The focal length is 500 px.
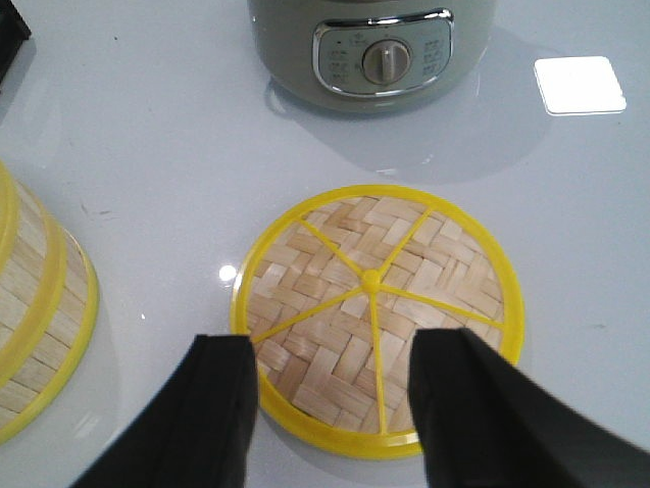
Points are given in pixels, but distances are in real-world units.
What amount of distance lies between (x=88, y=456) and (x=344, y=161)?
1.054 ft

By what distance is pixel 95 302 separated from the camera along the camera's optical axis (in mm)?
412

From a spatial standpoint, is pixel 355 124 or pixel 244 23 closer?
pixel 355 124

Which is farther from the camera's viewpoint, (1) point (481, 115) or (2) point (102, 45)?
(2) point (102, 45)

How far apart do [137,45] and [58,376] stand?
406 millimetres

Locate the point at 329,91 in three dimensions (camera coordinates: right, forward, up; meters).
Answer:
(0.004, 0.465, 0.142)

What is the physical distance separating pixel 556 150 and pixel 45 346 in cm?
46.0

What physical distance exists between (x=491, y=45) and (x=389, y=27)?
210 millimetres

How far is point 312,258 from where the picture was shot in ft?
1.292

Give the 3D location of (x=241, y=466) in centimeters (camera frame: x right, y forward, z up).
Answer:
(-1.5, 9.2, -4.0)

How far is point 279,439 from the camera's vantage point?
360 mm

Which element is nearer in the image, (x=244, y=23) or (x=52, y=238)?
(x=52, y=238)

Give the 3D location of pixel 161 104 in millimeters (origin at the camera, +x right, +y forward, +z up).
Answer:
(-178, 545, 152)

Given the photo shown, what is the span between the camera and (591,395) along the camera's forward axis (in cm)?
35.8

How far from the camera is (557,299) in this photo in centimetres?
39.7

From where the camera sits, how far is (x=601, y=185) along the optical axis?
1.479 feet

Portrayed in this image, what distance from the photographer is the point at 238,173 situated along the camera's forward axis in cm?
48.7

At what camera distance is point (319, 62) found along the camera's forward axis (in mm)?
439

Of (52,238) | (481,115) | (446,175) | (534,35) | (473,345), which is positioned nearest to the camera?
(473,345)

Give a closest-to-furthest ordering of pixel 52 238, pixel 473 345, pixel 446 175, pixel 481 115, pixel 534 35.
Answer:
pixel 473 345
pixel 52 238
pixel 446 175
pixel 481 115
pixel 534 35

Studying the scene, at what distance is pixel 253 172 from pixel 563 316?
0.977ft

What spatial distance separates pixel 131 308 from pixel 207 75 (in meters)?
0.288

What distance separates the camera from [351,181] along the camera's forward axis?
1.552 ft
